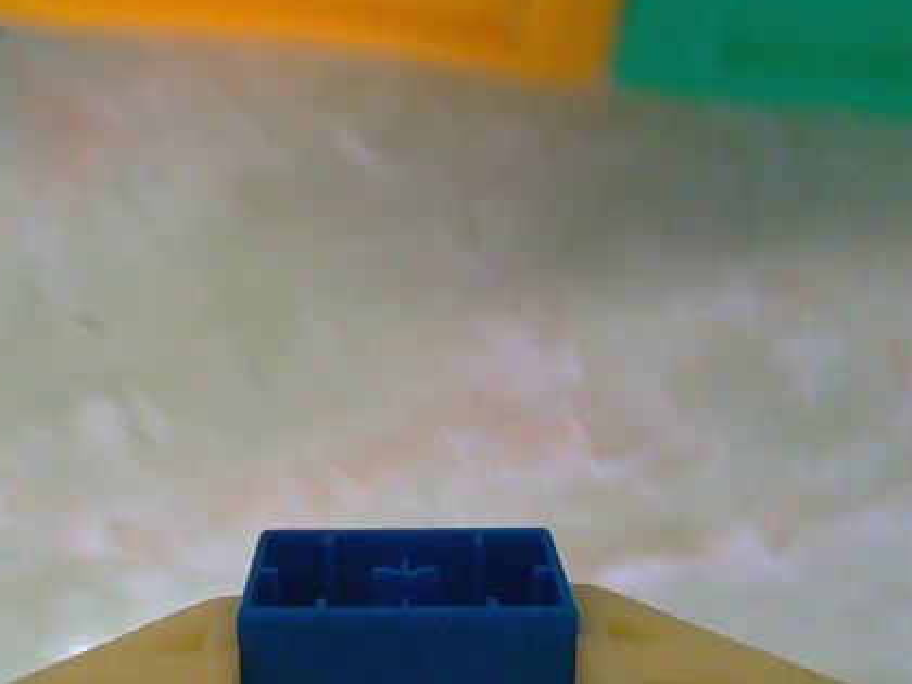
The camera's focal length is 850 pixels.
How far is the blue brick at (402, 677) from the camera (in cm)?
7.5
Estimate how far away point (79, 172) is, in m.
0.196
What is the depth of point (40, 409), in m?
0.201
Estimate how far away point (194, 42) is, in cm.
18.9
